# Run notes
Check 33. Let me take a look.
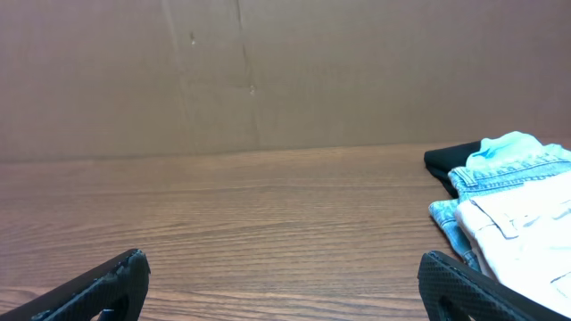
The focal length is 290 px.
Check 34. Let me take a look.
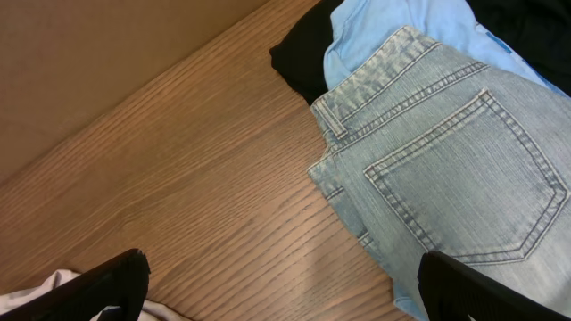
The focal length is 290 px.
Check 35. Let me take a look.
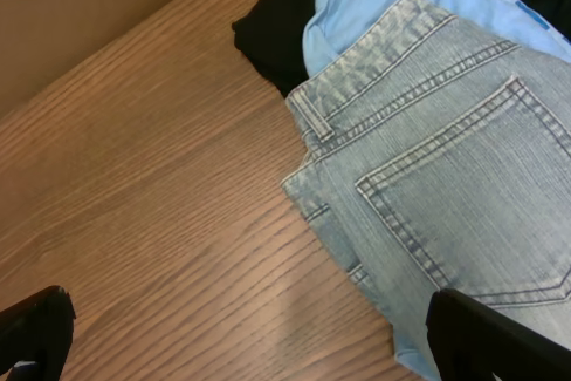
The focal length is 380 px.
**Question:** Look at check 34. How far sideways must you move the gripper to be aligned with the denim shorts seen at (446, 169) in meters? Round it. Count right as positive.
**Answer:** 0.14

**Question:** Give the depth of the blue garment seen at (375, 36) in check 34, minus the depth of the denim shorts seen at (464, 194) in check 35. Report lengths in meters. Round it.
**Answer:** 0.05

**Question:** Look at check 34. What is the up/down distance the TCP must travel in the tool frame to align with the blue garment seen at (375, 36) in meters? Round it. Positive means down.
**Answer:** -0.06

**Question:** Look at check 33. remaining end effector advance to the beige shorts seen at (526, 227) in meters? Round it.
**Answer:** 0.17

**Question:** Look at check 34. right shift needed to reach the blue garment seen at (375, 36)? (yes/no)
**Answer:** yes

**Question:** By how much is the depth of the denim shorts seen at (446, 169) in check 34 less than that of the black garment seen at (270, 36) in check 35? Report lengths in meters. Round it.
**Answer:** 0.09

